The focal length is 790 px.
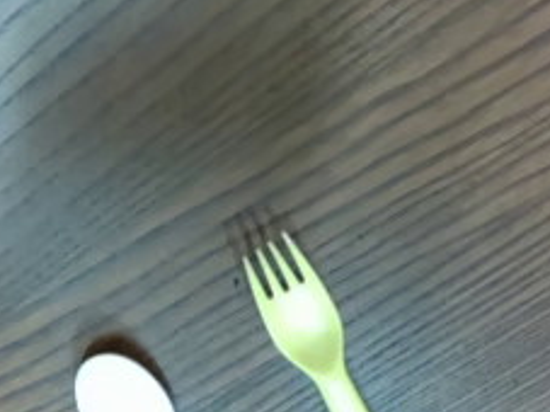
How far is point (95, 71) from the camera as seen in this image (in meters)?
0.257

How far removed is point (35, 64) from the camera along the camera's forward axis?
0.253m

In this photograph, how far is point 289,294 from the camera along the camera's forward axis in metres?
0.286

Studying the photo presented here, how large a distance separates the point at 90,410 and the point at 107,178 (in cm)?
8.8

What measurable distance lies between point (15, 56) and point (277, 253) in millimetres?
113

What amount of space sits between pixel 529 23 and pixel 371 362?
0.130 m

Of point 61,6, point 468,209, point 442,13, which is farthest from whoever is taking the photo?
point 468,209

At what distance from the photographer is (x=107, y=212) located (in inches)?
10.66

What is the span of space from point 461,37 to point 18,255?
0.553 ft

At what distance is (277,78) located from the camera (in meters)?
0.269

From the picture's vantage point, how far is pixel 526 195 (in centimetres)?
29.6

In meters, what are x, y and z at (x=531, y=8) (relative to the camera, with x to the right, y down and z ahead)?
(0.082, -0.065, 0.278)

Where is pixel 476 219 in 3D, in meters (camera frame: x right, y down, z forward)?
(0.069, 0.005, 0.296)

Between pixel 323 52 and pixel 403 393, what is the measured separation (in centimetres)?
13.3

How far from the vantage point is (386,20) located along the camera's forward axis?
27.0cm

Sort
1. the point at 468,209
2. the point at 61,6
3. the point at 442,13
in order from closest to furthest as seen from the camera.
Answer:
the point at 61,6 → the point at 442,13 → the point at 468,209

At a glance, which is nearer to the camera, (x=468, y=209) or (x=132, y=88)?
(x=132, y=88)

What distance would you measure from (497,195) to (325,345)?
0.080 meters

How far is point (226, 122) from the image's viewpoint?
0.270 meters

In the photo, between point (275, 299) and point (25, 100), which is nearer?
point (25, 100)

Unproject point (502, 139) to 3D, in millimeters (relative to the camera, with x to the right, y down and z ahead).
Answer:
(76, -23, 289)

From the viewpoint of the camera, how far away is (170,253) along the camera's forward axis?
279mm

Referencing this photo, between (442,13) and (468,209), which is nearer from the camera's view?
(442,13)
